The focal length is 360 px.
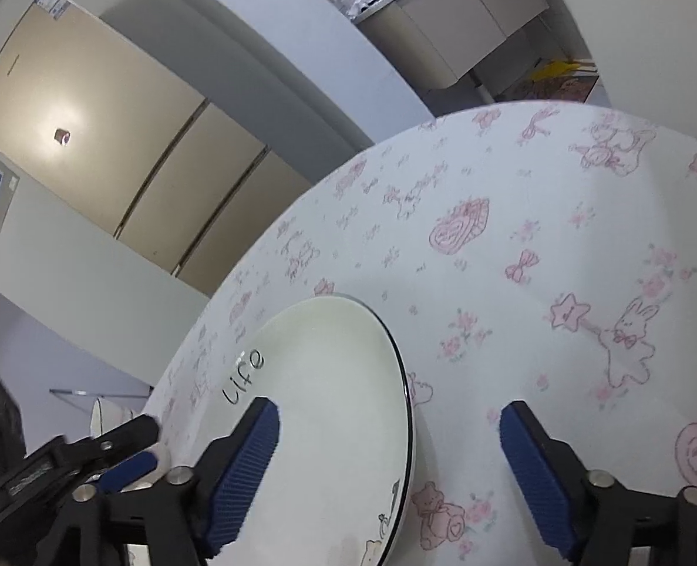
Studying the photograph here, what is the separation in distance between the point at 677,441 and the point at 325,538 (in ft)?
0.545

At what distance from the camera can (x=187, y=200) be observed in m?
1.026

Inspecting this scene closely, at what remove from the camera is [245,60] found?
51.87 inches

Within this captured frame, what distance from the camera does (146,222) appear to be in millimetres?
1010

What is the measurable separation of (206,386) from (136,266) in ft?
4.834

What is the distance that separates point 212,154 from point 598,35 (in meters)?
1.028

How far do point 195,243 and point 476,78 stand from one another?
4.886 ft

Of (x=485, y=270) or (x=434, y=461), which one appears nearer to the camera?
(x=434, y=461)

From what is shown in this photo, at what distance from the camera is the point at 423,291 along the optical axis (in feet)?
0.670

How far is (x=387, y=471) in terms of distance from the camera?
149 mm

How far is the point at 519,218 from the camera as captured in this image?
0.180 meters

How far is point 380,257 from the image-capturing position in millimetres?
255

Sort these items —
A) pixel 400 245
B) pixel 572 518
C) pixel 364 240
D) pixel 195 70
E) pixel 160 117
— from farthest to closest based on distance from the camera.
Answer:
pixel 195 70
pixel 160 117
pixel 364 240
pixel 400 245
pixel 572 518

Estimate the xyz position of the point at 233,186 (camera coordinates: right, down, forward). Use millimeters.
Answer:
(-360, -301, 1057)

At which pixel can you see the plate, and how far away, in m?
[328,445], 0.187 m

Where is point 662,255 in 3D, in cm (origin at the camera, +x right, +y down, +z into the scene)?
(12.9, -1.5, 10.8)

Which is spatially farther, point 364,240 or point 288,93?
point 288,93

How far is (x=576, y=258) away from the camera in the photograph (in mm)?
141
